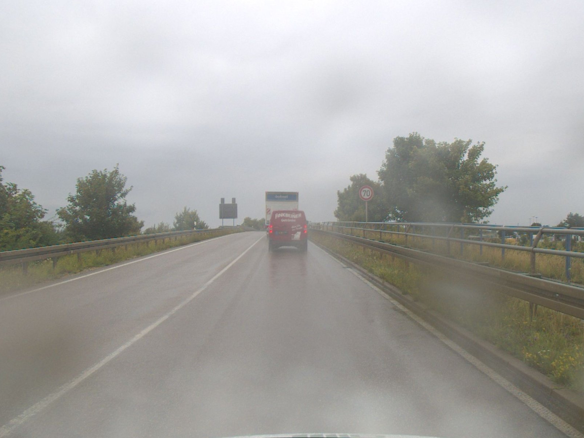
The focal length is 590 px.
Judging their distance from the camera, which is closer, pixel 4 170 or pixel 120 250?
pixel 4 170

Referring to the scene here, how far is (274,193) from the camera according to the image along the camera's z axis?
45.1 metres

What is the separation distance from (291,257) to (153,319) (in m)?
18.0

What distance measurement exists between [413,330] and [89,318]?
4960 mm

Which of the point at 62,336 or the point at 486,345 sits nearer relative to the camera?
the point at 486,345

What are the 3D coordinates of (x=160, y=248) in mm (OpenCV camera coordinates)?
(-6524, 1380, 29389)

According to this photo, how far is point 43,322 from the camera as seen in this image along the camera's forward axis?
866 centimetres

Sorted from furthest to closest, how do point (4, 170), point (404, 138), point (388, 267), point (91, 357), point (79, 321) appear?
1. point (404, 138)
2. point (4, 170)
3. point (388, 267)
4. point (79, 321)
5. point (91, 357)

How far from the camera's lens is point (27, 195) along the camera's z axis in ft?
76.9

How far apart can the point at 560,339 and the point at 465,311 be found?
2.10 meters

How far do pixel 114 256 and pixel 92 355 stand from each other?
15405 millimetres

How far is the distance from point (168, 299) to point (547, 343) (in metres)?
7.04

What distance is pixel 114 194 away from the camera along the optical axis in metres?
36.9

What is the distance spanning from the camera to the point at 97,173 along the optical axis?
37.0 m

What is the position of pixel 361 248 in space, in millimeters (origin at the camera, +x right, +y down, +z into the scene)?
(2829, 1158, 23932)

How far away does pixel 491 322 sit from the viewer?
758 centimetres

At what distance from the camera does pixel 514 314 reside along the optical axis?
770 centimetres

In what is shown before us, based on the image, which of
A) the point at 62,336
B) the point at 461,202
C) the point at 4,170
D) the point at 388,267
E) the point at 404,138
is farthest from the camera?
the point at 404,138

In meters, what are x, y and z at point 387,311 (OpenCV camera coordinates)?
(1.60, 1.47, 9.79)

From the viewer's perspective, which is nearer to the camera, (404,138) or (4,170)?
(4,170)

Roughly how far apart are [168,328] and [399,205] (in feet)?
114

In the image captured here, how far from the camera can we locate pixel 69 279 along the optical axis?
15050 mm

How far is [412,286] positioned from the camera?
12.0 metres
